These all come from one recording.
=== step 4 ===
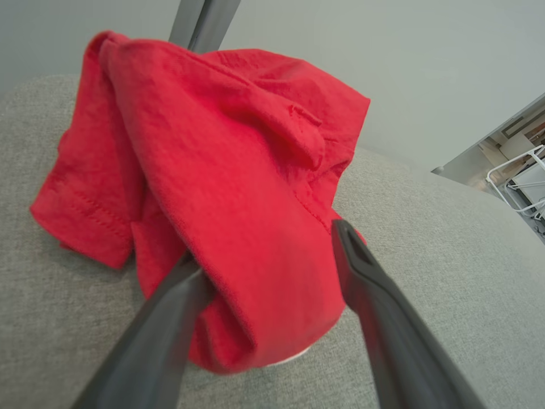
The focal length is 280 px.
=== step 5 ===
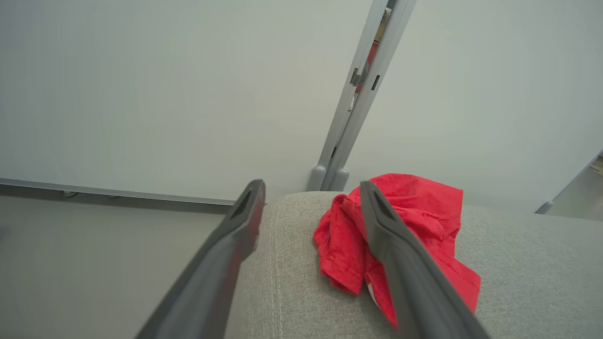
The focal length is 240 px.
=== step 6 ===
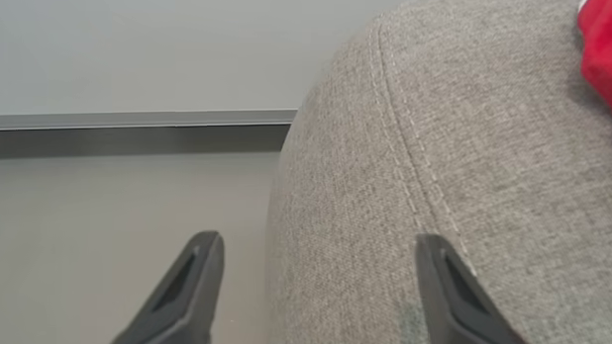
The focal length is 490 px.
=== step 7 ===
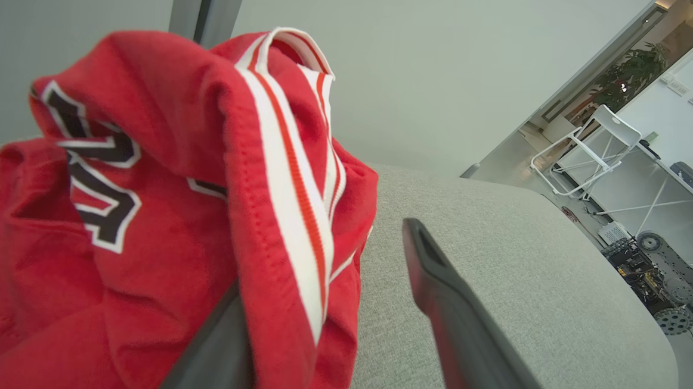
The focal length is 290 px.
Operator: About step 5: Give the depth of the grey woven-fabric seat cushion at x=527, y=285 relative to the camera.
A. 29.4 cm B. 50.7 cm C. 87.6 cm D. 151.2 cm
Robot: A
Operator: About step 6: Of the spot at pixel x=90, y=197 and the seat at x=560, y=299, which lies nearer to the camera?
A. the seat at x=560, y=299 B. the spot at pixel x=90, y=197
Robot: A
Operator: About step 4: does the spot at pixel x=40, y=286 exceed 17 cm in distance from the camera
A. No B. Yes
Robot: A
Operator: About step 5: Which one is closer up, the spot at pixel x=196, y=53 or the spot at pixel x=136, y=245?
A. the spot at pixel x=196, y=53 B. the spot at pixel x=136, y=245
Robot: A
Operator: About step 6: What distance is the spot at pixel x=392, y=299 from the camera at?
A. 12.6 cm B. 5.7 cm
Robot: A
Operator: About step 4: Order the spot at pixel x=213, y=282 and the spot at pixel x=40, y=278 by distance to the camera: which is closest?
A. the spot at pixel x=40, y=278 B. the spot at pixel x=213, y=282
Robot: B
